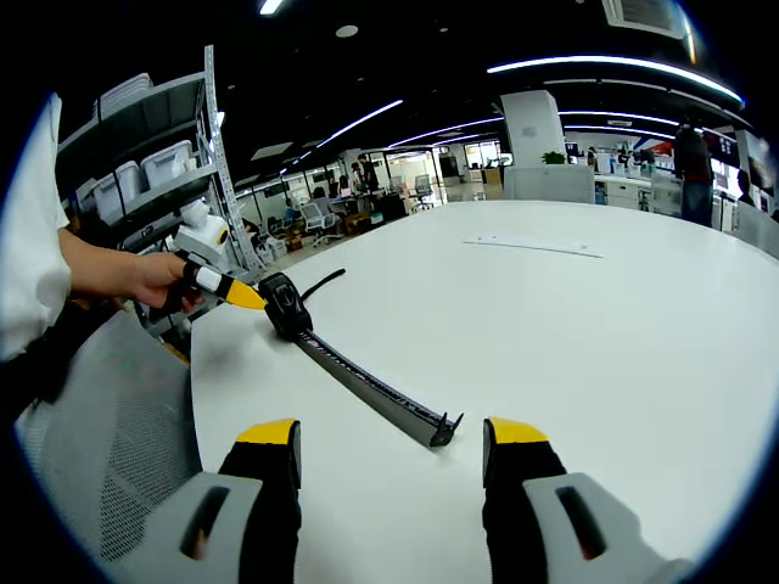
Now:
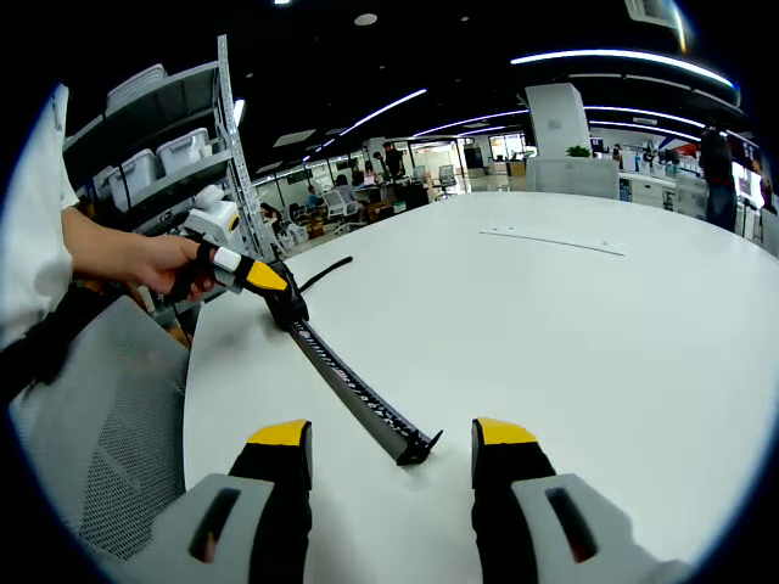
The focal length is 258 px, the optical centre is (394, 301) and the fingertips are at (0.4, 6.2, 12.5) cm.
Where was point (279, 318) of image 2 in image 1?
[284, 329]
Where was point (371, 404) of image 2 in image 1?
[396, 402]
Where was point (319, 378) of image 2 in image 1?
[338, 385]
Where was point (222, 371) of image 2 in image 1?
[229, 383]
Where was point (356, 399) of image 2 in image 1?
[380, 399]
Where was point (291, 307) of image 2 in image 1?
[296, 318]
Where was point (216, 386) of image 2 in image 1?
[225, 397]
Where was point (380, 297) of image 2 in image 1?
[380, 306]
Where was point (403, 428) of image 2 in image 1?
[430, 417]
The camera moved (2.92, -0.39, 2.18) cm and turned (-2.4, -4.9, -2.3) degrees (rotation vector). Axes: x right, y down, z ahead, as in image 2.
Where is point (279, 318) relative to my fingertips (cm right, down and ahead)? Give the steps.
Match in image 1: (284, 329)
Lens distortion: small
Without the rotation = (284, 329) rotated by (2.4, 4.9, 2.3) degrees = (309, 314)
Shift in x = 309 - 279 = 30 px
Pixels from centre = 309 - 394 = -85 px
Depth = (focal length * move right - pixels from centre * move ahead) / shift = (258 * 2.92 - (-85) * 2.18) / 30 = (753.36 - (-185.3)) / 30 = 938.66 / 30 = 31.3 cm
Right of the camera ≈ -15.0 cm
Down from the camera ≈ 2.2 cm
From the fingertips = (right, down, depth) - fingertips = (-15.0, 2.2, 31.3) - (0.4, 6.2, 12.5) = (-15.4, -4.0, 18.8) cm
Between the fingers? no
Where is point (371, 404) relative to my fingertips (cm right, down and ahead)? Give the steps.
Match in image 1: (396, 402)
Lens distortion: small
Without the rotation = (396, 402) rotated by (2.4, 4.9, 2.3) degrees = (414, 391)
Shift in x = 414 - 371 = 43 px
Pixels from centre = 414 - 394 = 20 px
Depth = (focal length * move right - pixels from centre * move ahead) / shift = (258 * 2.92 - 20 * 2.18) / 43 = (753.36 - 43.6) / 43 = 709.76 / 43 = 16.5 cm
Right of the camera ≈ -1.5 cm
Down from the camera ≈ 7.0 cm
From the fingertips = (right, down, depth) - fingertips = (-1.5, 7.0, 16.5) - (0.4, 6.2, 12.5) = (-1.9, 0.8, 4.0) cm
Between the fingers? no
